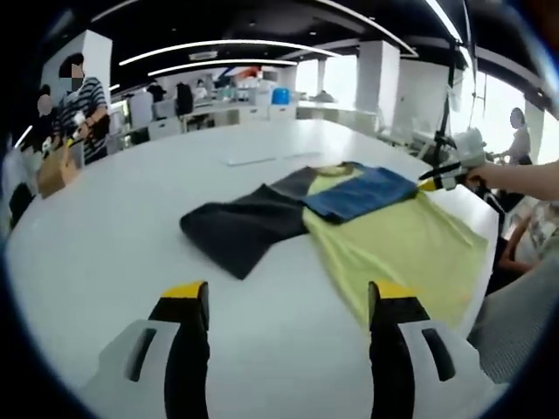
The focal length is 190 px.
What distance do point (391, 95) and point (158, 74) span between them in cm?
656.0

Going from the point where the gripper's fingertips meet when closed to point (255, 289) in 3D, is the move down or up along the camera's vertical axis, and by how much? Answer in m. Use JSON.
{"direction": "down", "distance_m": 0.042}

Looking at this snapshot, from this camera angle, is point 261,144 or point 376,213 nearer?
point 376,213

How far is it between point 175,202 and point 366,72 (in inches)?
185.63

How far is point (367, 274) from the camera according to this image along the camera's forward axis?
0.202 m

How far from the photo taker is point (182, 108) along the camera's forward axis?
168.9cm

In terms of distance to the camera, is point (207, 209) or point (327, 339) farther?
point (207, 209)

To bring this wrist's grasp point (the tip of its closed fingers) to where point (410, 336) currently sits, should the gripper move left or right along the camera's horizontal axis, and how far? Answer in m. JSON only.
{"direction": "right", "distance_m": 0.052}

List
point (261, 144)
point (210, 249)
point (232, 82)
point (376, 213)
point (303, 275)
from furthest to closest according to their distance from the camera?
1. point (232, 82)
2. point (261, 144)
3. point (376, 213)
4. point (210, 249)
5. point (303, 275)

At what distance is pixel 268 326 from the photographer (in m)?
0.152

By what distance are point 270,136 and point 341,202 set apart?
51.1 centimetres

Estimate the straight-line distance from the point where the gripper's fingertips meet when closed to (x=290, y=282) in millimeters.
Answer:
82

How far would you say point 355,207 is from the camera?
1.037 ft

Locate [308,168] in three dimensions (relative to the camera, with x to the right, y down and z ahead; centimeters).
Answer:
(5.1, -9.0, 44.2)

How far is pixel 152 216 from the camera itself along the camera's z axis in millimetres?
278

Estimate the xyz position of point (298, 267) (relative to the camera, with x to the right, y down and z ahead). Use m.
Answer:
(0.013, 0.074, 0.216)

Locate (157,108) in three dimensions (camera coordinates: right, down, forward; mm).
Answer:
(-1529, -1146, 1559)

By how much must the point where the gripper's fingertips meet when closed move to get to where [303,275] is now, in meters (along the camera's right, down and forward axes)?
(0.021, 0.031, 0.082)

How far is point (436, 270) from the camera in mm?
196

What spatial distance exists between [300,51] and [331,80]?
158.0cm

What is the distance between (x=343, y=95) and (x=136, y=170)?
5519 millimetres

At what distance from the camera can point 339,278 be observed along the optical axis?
201mm

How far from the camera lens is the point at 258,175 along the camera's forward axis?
0.415 meters

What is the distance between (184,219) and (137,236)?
10.4cm

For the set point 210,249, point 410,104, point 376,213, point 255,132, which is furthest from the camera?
point 410,104

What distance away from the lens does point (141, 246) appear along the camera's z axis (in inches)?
8.58

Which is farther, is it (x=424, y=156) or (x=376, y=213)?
(x=424, y=156)
